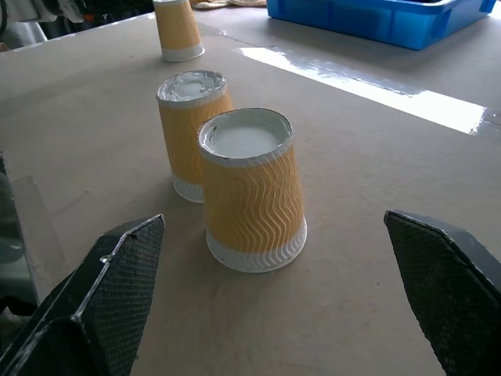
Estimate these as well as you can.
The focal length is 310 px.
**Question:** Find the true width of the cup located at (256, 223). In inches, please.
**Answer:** 2.3 inches.

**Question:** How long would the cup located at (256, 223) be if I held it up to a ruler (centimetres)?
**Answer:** 10.5 centimetres.

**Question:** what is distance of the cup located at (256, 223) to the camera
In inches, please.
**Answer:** 7.1 inches.

